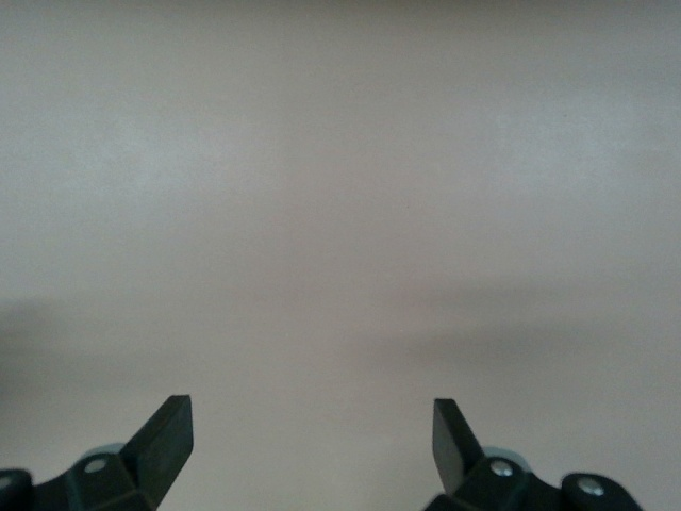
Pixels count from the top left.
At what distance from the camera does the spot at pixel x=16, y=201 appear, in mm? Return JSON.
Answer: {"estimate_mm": 525}
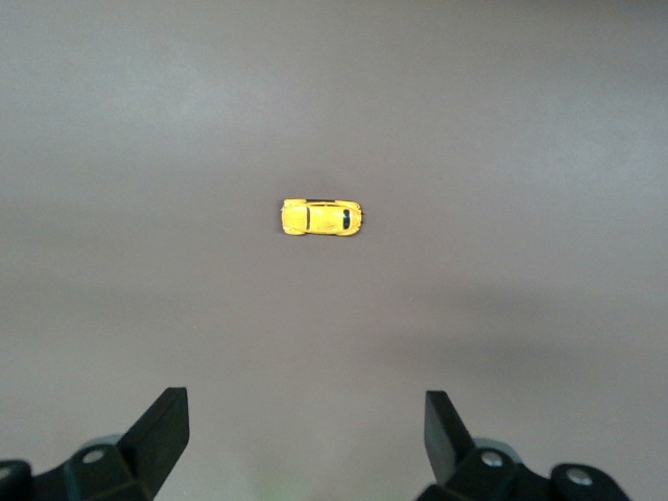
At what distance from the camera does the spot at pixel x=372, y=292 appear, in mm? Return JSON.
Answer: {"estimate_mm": 574}
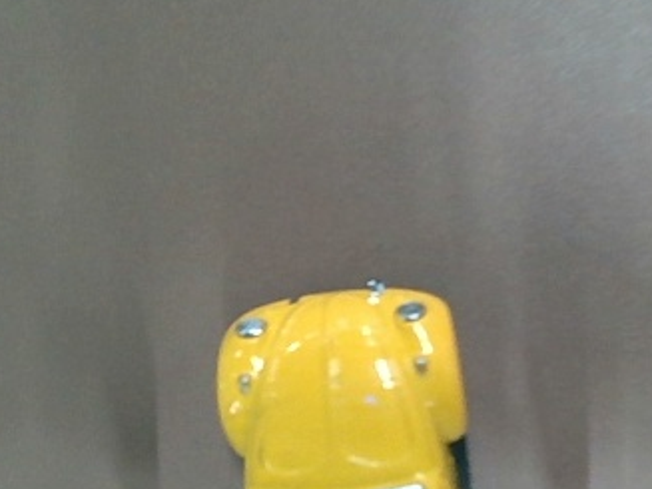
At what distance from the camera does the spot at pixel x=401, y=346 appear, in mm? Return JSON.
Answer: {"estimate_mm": 136}
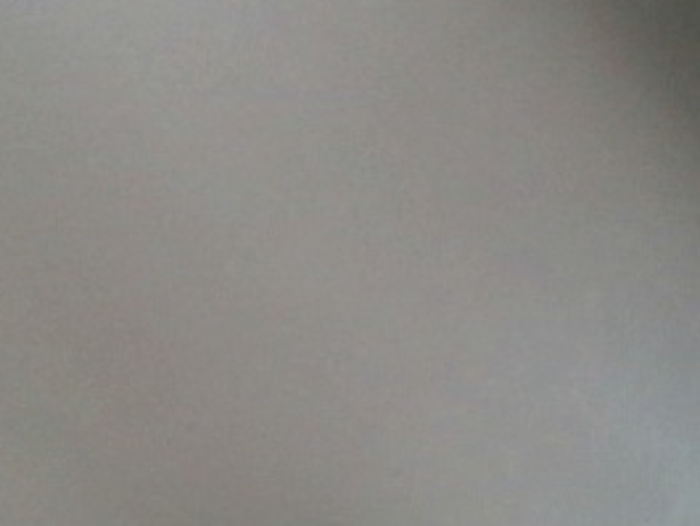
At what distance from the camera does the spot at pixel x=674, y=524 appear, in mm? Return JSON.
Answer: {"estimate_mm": 603}
